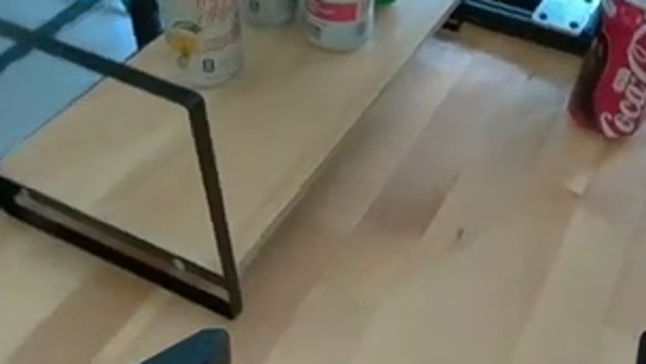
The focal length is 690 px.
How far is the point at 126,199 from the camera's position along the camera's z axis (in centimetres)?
46.5

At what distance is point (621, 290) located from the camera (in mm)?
462

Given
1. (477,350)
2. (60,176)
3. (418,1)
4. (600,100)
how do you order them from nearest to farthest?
(477,350)
(60,176)
(600,100)
(418,1)

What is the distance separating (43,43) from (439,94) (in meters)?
0.358

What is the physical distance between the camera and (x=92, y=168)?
487 millimetres

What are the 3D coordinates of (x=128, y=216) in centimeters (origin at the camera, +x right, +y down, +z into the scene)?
(-12.6, 2.4, 45.4)

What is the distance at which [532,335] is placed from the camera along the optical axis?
437mm

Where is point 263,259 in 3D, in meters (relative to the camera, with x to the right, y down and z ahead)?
(-0.041, 0.055, 0.486)

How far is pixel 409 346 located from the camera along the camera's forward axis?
1.421 feet

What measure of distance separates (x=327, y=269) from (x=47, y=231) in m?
0.204

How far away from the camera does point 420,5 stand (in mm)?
641

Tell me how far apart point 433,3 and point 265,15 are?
0.159 metres

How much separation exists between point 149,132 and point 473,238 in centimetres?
24.9

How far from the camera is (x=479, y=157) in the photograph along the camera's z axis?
560 mm

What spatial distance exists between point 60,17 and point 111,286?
6.747 ft

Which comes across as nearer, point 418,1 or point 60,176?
point 60,176

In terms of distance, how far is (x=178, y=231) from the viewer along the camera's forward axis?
17.51 inches

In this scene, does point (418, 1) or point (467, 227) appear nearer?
point (467, 227)

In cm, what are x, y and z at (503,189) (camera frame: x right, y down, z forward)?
(14.2, 0.6, 53.3)

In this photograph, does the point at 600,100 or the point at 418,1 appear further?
the point at 418,1

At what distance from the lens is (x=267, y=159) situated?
494 millimetres

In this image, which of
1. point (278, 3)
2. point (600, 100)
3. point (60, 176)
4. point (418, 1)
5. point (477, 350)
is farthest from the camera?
point (418, 1)

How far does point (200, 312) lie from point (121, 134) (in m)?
0.149
